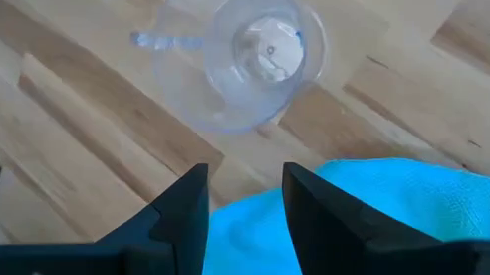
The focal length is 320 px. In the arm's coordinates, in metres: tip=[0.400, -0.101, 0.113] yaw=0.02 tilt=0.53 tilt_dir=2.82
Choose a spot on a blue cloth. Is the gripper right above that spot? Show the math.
Blue cloth: pixel (457, 204)
Where the gripper would land: (324, 120)
Offset right in the picture ≈ 0.074 m
Offset up in the picture ≈ -0.034 m
Picture right, in the arm's axes = (cos(yaw), sin(yaw)) = (cos(0.02), sin(0.02)) = (1.000, 0.020)
Picture up, in the arm's axes = (-sin(yaw), cos(yaw)) = (-0.020, 1.000)
Move = offset right × picture right + offset up × picture up = 0.074 × (1.000, 0.020) + (-0.034) × (-0.020, 1.000) = (0.075, -0.033) m
Goal = tip + move = (0.400, -0.101) + (0.075, -0.033) = (0.475, -0.134) m
Length of the move = √(0.075² + (-0.033)²) = 0.082 m
Lined up (within 0.02 m)? 0.082 ≥ 0.02, so no
